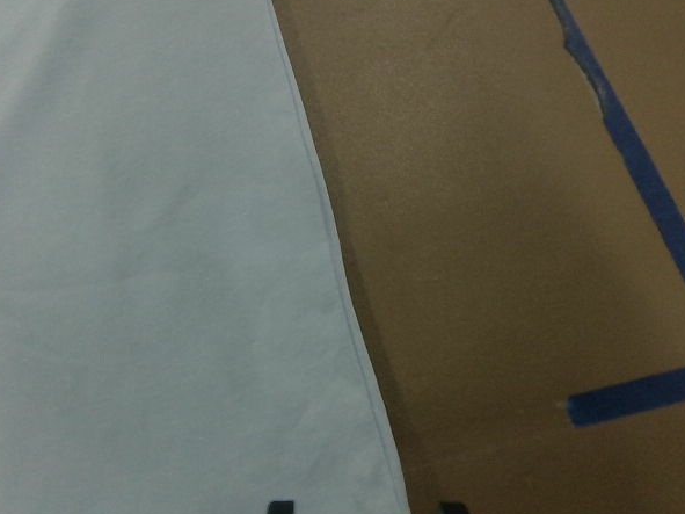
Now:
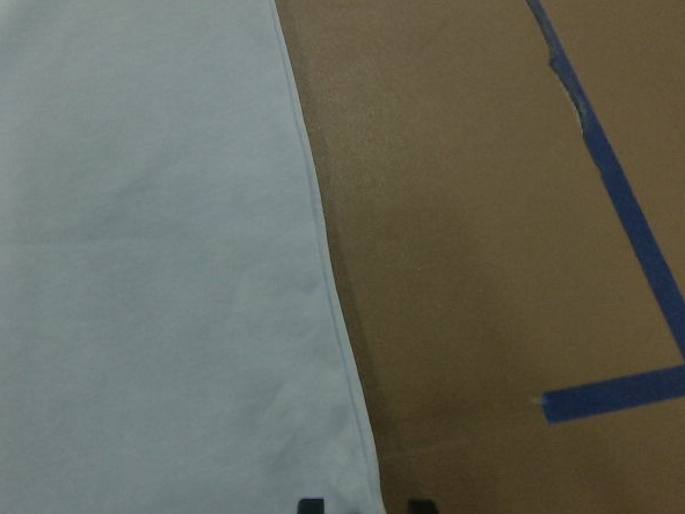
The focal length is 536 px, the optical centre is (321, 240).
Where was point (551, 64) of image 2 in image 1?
[565, 45]
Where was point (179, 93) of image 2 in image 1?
[194, 125]
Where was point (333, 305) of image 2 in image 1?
[351, 323]
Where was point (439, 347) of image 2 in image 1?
[459, 357]
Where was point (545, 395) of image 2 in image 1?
[570, 398]
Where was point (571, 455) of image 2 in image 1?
[600, 459]
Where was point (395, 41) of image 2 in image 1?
[400, 43]
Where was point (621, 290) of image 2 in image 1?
[650, 283]
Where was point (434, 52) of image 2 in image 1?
[440, 50]
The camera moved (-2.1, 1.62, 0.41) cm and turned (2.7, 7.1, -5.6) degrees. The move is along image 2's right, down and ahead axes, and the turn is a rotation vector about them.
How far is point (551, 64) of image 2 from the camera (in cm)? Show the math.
In image 1: (565, 45)
Lens distortion: small
Without the rotation = (565, 45) rotated by (-2.7, -7.1, 5.6) degrees = (501, 102)
Parallax in x = 501 - 551 = -50 px
Pixels from centre = 501 - 321 = 180 px
Depth = (focal length * move right - pixels from centre * move ahead) / parallax = (536 * (-2.1) - 180 * 0.41) / (-50) = (-1125.6 - 73.8) / (-50) = -1199.4 / (-50) = 24.0 cm
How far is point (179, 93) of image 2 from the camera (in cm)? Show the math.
In image 1: (194, 125)
Lens distortion: small
Without the rotation = (194, 125) rotated by (-2.7, -7.1, 5.6) degrees = (134, 132)
Parallax in x = 134 - 179 = -45 px
Pixels from centre = 134 - 321 = -187 px
Depth = (focal length * move right - pixels from centre * move ahead) / parallax = (536 * (-2.1) - (-187) * 0.41) / (-45) = (-1125.6 - (-76.67)) / (-45) = -1048.93 / (-45) = 23.3 cm
